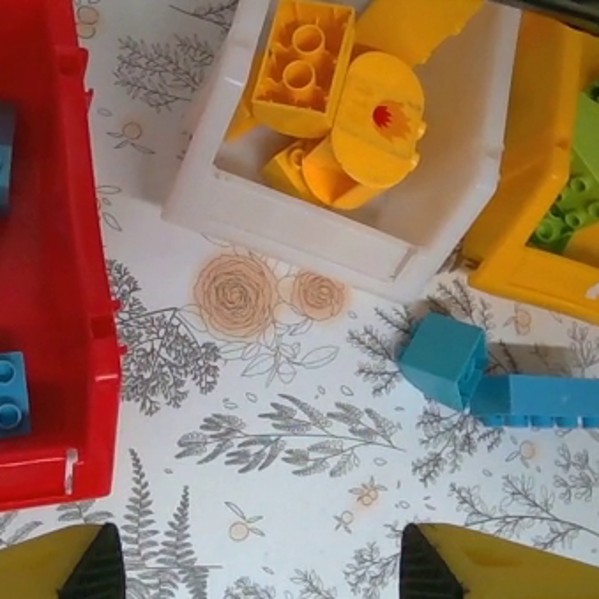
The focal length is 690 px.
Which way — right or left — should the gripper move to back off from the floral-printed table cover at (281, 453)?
left
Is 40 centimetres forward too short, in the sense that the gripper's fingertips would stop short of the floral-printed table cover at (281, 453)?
no
